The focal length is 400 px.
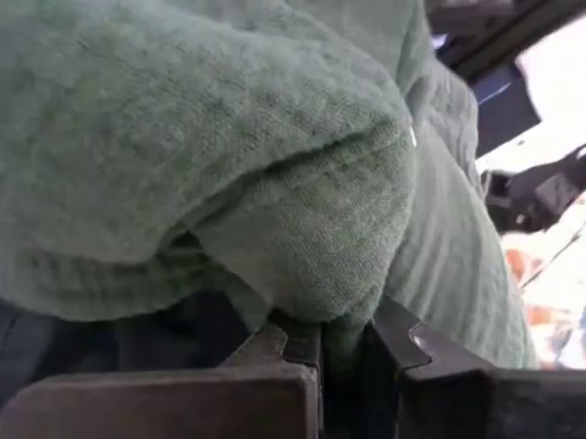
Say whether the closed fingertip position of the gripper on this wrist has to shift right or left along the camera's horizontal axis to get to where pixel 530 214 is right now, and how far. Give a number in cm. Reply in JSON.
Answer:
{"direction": "right", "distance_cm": 26.7}

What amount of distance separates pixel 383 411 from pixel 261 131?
5.3cm

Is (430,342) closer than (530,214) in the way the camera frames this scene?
Yes

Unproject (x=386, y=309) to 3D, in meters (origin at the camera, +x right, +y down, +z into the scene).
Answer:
(0.019, 0.018, 0.080)

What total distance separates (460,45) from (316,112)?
0.269 metres

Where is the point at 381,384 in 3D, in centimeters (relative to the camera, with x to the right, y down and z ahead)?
(1.5, 2.8, 6.6)

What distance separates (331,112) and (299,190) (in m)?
0.016

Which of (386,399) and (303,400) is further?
(386,399)

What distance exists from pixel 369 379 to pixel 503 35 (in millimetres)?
292

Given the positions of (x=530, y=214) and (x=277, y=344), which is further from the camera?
(x=530, y=214)

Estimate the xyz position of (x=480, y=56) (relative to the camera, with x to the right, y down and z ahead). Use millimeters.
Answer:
(139, -121, 291)

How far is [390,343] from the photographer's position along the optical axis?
66 mm

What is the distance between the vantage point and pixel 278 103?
0.238ft

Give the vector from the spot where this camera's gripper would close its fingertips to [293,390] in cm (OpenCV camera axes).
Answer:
(-1.1, -0.5, -7.4)

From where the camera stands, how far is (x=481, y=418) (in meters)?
0.036

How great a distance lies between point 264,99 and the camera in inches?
2.86

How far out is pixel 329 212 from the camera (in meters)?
0.077

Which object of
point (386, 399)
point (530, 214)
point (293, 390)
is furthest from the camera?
point (530, 214)

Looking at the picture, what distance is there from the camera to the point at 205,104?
73mm

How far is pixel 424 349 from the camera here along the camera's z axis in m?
0.063

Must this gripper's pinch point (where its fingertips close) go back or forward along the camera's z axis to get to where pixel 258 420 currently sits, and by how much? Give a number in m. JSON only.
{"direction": "back", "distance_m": 0.073}

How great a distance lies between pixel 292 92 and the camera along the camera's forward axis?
0.240 ft

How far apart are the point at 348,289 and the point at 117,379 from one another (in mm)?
51

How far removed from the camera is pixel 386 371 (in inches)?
2.49

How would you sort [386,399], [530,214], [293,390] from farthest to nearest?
[530,214] → [386,399] → [293,390]

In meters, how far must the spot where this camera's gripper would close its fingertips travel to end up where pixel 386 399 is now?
0.047

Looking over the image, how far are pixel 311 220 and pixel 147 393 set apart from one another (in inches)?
1.86
